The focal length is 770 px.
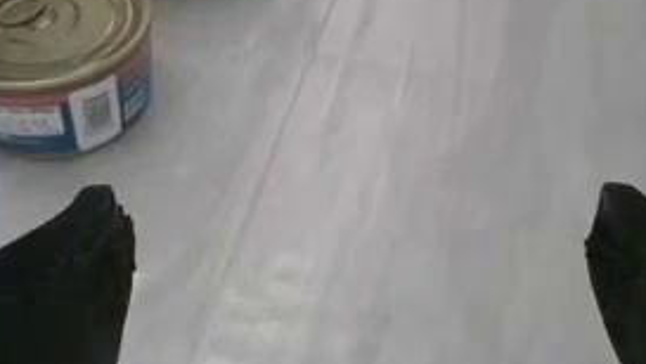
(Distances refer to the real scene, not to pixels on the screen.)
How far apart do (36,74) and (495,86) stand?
201mm

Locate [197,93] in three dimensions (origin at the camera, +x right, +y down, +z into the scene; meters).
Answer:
(-0.056, -0.040, 0.335)

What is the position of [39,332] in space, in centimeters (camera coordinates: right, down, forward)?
(-2.8, 1.4, 7.5)

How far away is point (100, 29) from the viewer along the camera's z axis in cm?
29.2

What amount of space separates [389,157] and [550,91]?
0.089 meters

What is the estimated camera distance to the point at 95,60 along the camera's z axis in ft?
0.918

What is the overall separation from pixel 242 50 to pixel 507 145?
12.8 centimetres

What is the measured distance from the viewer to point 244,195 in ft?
0.987

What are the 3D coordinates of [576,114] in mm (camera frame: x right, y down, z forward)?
(112, -31, 345)

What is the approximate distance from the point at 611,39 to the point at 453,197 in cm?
14.0

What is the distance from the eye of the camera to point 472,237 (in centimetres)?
29.7

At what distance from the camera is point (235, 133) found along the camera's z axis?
1.057 ft

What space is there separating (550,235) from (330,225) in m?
0.084

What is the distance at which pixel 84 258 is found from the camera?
8.5cm

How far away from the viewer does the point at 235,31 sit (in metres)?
0.365

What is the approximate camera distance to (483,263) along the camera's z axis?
28.9cm

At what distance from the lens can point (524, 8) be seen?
0.393 m
